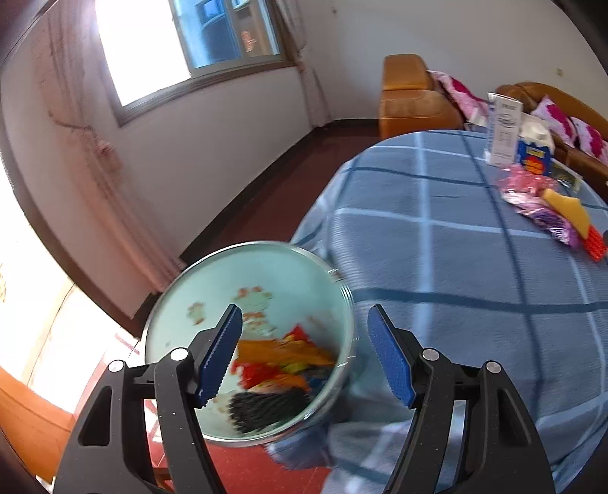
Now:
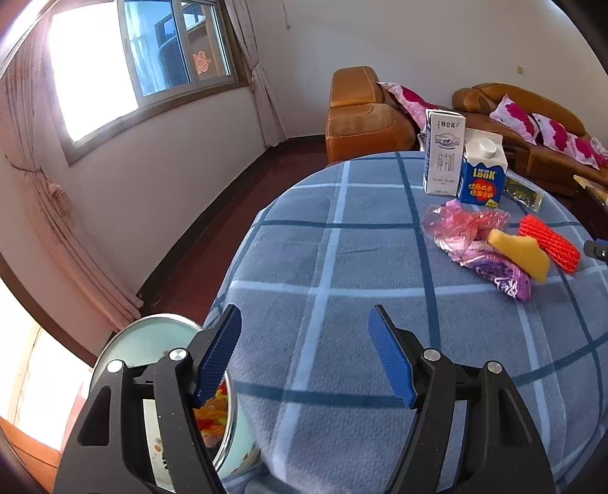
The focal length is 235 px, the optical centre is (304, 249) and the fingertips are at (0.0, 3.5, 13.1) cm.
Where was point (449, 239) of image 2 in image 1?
[514, 194]
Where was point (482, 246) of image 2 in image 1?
[540, 201]
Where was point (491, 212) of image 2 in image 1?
[545, 178]
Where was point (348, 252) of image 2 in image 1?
[437, 196]
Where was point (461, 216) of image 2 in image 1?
[524, 176]
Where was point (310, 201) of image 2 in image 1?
[394, 157]
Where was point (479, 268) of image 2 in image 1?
[539, 218]
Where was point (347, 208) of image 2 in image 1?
[427, 166]
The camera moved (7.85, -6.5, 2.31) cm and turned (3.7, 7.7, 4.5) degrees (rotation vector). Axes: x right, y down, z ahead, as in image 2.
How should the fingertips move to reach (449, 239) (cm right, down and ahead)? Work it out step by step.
In image 1: (514, 194)
Lens distortion: too large to triangulate
Depth ≈ 20.8 cm
Right of the camera ≈ 15.0 cm
Down from the camera ≈ -1.1 cm
From the fingertips = (right, down, depth) − fingertips = (15.0, -1.1, 20.8) − (0.0, 3.5, 13.1) = (15.0, -4.6, 7.7) cm
Between the fingers? no
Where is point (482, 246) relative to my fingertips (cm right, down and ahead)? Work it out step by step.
In image 1: (540, 201)
Lens distortion: too large to triangulate
Depth ≈ 18.8 cm
Right of the camera ≈ 18.1 cm
Down from the camera ≈ -0.4 cm
From the fingertips = (right, down, depth) − fingertips = (18.1, -0.4, 18.8) − (0.0, 3.5, 13.1) = (18.1, -3.9, 5.7) cm
Between the fingers? no
